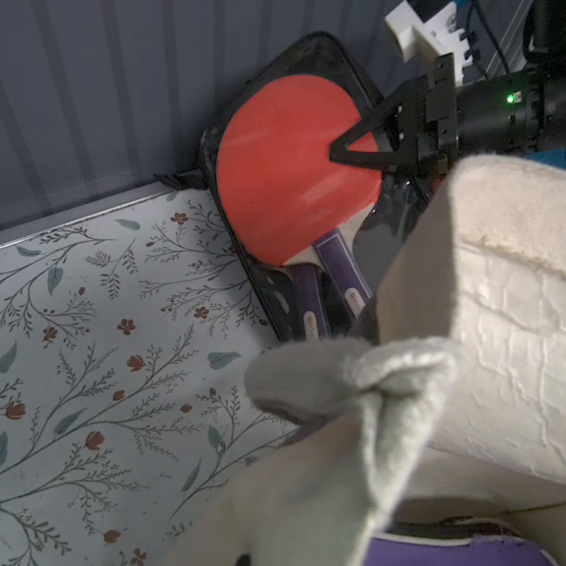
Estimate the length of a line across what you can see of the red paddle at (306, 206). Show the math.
Actual span ≈ 19.4 cm
Edges: (264, 86), (335, 285)
Span in pixels = sqrt((335 - 264)^2 + (285 - 86)^2) = 211 px
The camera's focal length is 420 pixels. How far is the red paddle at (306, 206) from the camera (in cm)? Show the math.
Distance from the camera = focal length * actual span / span in pixels = 420 * 19.4 / 211 = 38.6 cm
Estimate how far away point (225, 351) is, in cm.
40.7
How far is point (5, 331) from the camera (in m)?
0.396
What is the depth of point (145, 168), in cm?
50.9
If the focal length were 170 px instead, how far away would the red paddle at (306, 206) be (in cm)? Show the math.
Distance from the camera = focal length * actual span / span in pixels = 170 * 19.4 / 211 = 15.6 cm
